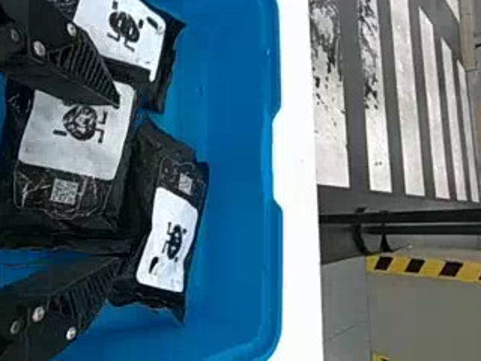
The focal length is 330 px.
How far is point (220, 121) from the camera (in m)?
0.305
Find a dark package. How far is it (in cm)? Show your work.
Pixel: (167, 178)
Endpoints: (147, 305), (174, 140)
Size in pixels = sqrt((174 - 147)^2 + (305 - 140)^2) = 167 px
Real size: about 12.2 cm
Depth = focal length * real size / size in pixels = 330 * 12.2 / 167 = 24.1 cm
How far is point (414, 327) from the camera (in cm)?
193.4
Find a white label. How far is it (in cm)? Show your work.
Pixel: (175, 214)
Endpoints: (158, 287), (180, 197)
Size in pixels = sqrt((180 - 158)^2 + (287 - 197)^2) = 93 px
Real size: about 6.6 cm
Depth = focal length * real size / size in pixels = 330 * 6.6 / 93 = 23.4 cm
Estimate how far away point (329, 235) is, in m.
1.895
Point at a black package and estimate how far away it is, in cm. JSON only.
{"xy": [133, 30], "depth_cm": 22.3}
